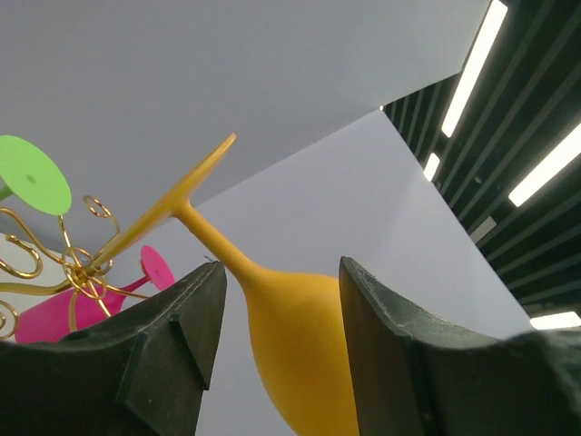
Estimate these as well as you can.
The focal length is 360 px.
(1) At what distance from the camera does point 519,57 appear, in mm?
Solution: 2363
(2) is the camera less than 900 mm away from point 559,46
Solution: No.
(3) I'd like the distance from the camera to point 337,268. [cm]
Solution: 91.8
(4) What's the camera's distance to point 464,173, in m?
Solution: 3.312
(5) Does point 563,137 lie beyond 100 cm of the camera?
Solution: Yes.
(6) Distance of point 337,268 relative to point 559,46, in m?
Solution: 2.217
